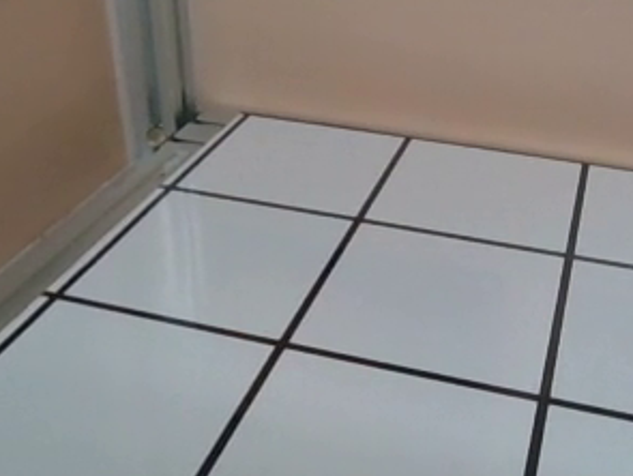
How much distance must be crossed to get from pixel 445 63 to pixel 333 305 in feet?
0.686

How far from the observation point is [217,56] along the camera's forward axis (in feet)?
1.792

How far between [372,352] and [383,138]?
193mm

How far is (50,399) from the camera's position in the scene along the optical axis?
11.84 inches

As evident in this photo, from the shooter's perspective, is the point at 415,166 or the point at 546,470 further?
the point at 415,166

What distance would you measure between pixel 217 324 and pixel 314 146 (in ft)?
0.545

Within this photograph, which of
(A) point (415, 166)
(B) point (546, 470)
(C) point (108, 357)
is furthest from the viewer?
(A) point (415, 166)

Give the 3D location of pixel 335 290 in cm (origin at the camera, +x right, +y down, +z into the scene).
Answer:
(0.9, 2.2, 35.7)

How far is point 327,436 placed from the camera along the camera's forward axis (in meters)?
0.283

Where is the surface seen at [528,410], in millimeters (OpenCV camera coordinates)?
(74, 60, 292)

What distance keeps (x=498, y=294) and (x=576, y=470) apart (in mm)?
99

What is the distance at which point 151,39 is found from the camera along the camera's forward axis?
0.527m

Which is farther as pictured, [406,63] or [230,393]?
[406,63]

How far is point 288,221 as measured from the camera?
0.406 metres

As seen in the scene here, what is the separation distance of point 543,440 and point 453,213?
155 millimetres

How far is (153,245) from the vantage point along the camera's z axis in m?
0.389

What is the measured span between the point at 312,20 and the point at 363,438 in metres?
0.306

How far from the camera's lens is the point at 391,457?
10.79 inches

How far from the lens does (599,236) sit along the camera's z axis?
391 millimetres

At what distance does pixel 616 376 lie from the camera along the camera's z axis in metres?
0.307

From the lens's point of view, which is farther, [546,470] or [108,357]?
[108,357]

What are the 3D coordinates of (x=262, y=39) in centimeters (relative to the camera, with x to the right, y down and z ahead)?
(-3.2, -12.3, 53.1)

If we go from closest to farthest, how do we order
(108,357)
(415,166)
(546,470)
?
(546,470) < (108,357) < (415,166)
